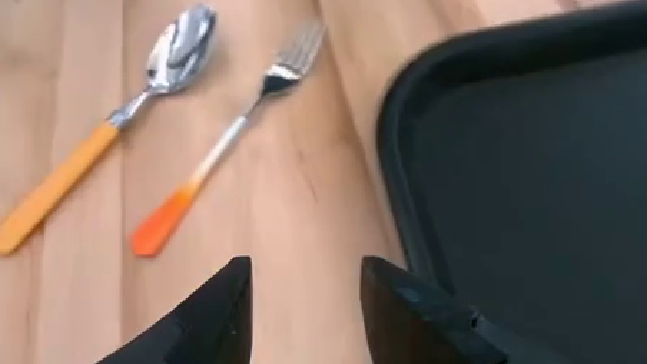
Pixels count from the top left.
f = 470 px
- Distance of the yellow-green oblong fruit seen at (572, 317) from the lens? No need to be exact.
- This image doesn't seem to have a yellow-green oblong fruit in it.
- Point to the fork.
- (202, 176)
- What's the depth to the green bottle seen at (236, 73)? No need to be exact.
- I can't find the green bottle in this picture.
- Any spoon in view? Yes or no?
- Yes.
